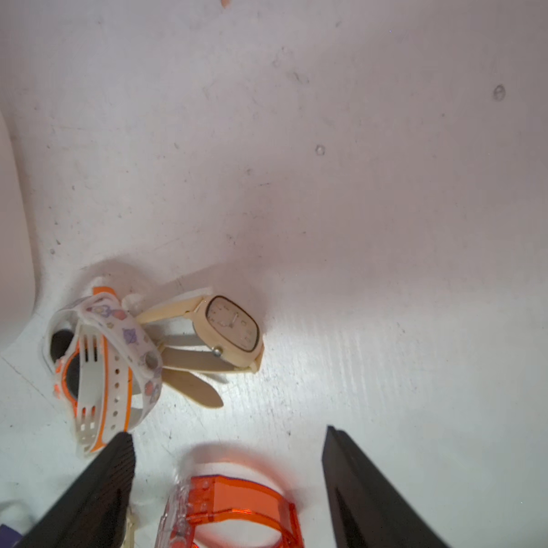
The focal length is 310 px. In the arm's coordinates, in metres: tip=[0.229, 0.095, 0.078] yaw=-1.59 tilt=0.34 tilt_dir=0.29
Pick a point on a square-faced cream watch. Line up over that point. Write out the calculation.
Square-faced cream watch: at (231, 324)
Spot straight below the gripper: (253, 356)
Gap right in the image ~ -0.009 m
Gap up in the image ~ 0.022 m
Image right, in the arm's axes = (cos(yaw), sin(yaw)) = (cos(-1.59), sin(-1.59)) = (-0.019, -1.000)
Image up, in the arm's axes = (-sin(yaw), cos(yaw)) = (1.000, -0.019)
Move = gap right * image right + gap up * image up = -0.009 * (-0.019, -1.000) + 0.022 * (1.000, -0.019) = (0.022, 0.009) m
Target = tip + move = (0.229, 0.095) + (0.022, 0.009) = (0.251, 0.104) m
Distance to move = sqrt(0.022**2 + 0.009**2) = 0.024 m
Lined up already (within 0.02 m)? 0.024 >= 0.02, so no
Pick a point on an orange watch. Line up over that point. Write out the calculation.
Orange watch: at (227, 498)
Spot straight below the gripper: (253, 356)
Gap right in the image ~ -0.012 m
Gap up in the image ~ -0.065 m
Image right, in the arm's axes = (cos(yaw), sin(yaw)) = (cos(-1.59), sin(-1.59)) = (-0.019, -1.000)
Image up, in the arm's axes = (-sin(yaw), cos(yaw)) = (1.000, -0.019)
Move = gap right * image right + gap up * image up = -0.012 * (-0.019, -1.000) + (-0.065) * (1.000, -0.019) = (-0.065, 0.013) m
Target = tip + move = (0.229, 0.095) + (-0.065, 0.013) = (0.164, 0.108) m
Distance to move = sqrt((-0.065)**2 + 0.013**2) = 0.066 m
Lined up already (within 0.02 m)? 0.066 >= 0.02, so no
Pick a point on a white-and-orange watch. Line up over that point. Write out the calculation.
White-and-orange watch: at (89, 375)
Spot straight below the gripper: (253, 356)
Gap right in the image ~ -0.079 m
Gap up in the image ~ -0.005 m
Image right, in the arm's axes = (cos(yaw), sin(yaw)) = (cos(-1.59), sin(-1.59)) = (-0.019, -1.000)
Image up, in the arm's axes = (-sin(yaw), cos(yaw)) = (1.000, -0.019)
Move = gap right * image right + gap up * image up = -0.079 * (-0.019, -1.000) + (-0.005) * (1.000, -0.019) = (-0.003, 0.079) m
Target = tip + move = (0.229, 0.095) + (-0.003, 0.079) = (0.226, 0.174) m
Distance to move = sqrt((-0.003)**2 + 0.079**2) = 0.079 m
Lined up already (within 0.02 m)? 0.079 >= 0.02, so no
